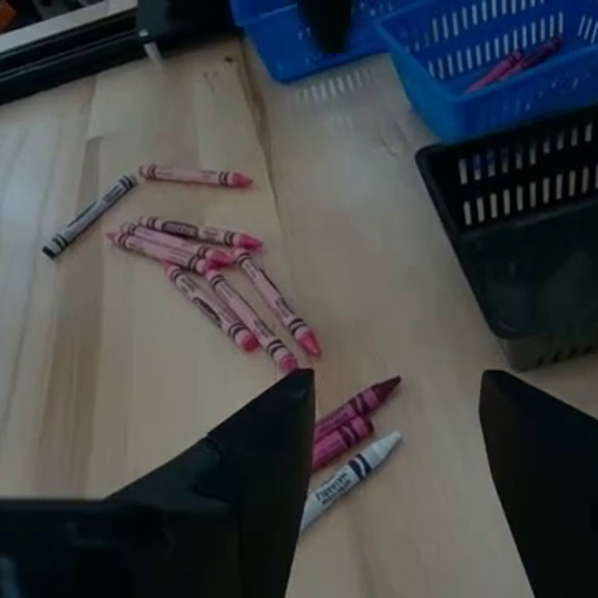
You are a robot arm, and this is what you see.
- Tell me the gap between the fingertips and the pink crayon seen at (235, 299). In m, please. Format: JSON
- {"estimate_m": 0.189}
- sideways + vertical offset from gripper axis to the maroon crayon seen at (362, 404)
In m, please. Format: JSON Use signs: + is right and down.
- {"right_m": -0.007, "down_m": 0.063}
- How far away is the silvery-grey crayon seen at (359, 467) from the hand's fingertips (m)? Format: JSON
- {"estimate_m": 0.113}
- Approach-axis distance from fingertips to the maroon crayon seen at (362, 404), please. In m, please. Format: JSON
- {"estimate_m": 0.105}
